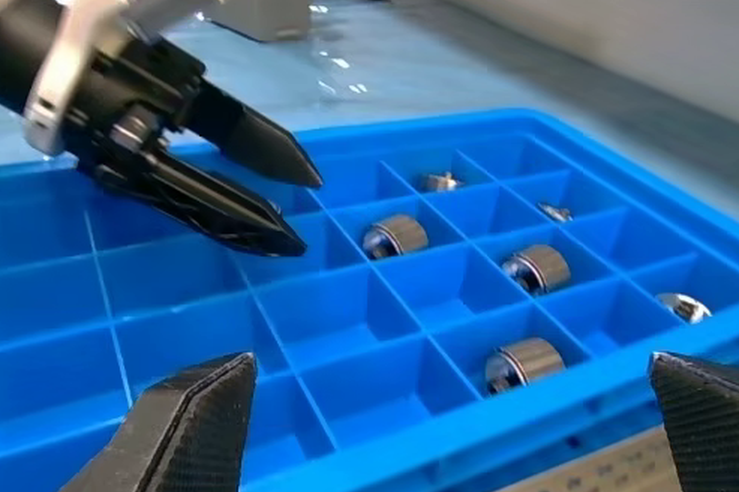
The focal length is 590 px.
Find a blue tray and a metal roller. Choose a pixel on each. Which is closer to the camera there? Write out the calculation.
Blue tray: at (63, 296), depth ≈ 25.4 cm
Metal roller: at (519, 363), depth ≈ 23.0 cm
Depths: 23.0 < 25.4
Answer: metal roller
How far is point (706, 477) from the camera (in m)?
0.09
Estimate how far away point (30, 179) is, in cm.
27.2
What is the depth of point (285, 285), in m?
0.25
